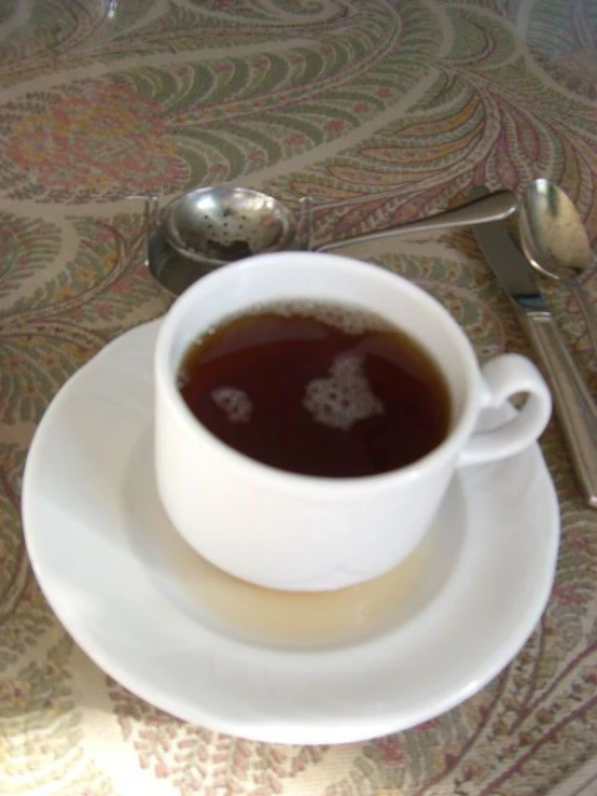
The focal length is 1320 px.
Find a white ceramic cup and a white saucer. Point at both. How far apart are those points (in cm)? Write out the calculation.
White ceramic cup: pixel (317, 507), depth ≈ 31.8 cm
White saucer: pixel (204, 605), depth ≈ 34.6 cm
Gap in the image plane ≈ 4.0 cm
Depth gap = 34.6 - 31.8 = 2.8 cm
Total distance = √(gap in the image plane² + depth gap²) = √(4.0² + 2.8²) = 4.9 cm
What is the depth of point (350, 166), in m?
0.541
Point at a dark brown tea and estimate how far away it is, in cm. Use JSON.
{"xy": [317, 390], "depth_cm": 36.6}
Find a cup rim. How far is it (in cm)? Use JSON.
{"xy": [287, 475], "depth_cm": 31.4}
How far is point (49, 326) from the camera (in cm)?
43.8
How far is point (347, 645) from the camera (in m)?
0.340
